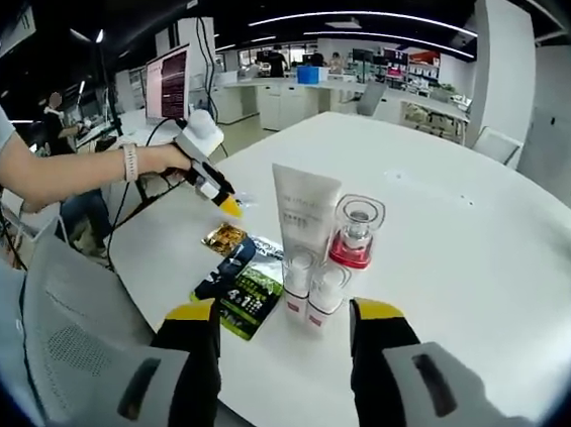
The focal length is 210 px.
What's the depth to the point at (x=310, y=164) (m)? about 0.567 m
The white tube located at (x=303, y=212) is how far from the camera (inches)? about 6.9 in
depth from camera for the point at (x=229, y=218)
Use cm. about 40.5 cm
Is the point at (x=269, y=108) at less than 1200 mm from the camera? no
